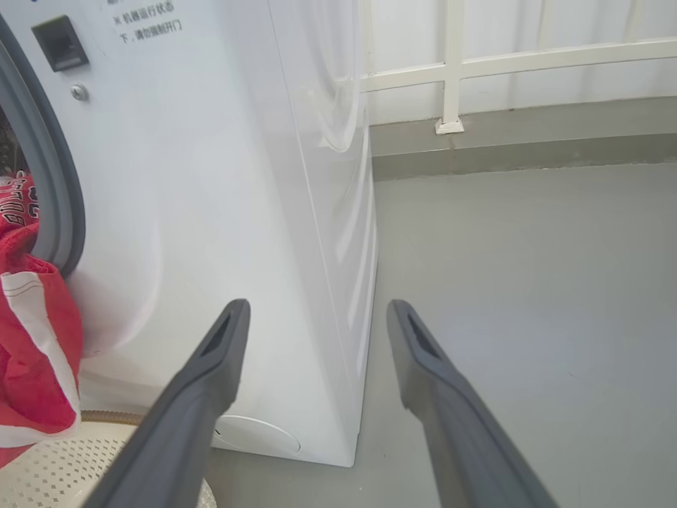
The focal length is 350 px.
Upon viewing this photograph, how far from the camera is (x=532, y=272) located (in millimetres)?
614

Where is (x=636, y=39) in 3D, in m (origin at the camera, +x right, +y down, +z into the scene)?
(0.666, -0.479, 0.794)

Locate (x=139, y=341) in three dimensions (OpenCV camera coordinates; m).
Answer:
(-0.163, 0.073, 0.270)

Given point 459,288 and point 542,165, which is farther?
point 542,165

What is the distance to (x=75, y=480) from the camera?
1.324 ft

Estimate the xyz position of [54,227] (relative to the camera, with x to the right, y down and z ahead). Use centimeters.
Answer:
(-19.9, -1.9, 22.2)

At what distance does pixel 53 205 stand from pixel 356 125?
30.3cm

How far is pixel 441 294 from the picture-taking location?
599 mm

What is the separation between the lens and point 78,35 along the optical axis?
14.4cm

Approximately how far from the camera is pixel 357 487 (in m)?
0.38

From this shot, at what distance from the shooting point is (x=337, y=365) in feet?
0.97

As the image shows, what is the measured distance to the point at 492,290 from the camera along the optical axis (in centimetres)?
59.4

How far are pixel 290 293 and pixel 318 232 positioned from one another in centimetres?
5.3

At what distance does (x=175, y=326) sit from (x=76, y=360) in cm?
11.1

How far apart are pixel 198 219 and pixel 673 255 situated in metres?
0.76

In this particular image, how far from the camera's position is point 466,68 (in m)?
0.84

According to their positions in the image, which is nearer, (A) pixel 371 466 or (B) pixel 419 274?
(A) pixel 371 466

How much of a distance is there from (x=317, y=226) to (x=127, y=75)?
13.9cm

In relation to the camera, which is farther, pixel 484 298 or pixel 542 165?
pixel 542 165

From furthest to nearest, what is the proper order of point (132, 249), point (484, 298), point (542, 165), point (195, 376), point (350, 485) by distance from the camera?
point (542, 165), point (484, 298), point (350, 485), point (132, 249), point (195, 376)

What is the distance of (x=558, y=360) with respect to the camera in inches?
18.86

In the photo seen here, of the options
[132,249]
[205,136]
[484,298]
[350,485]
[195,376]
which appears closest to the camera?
[195,376]

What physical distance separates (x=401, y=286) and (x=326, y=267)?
1.257ft
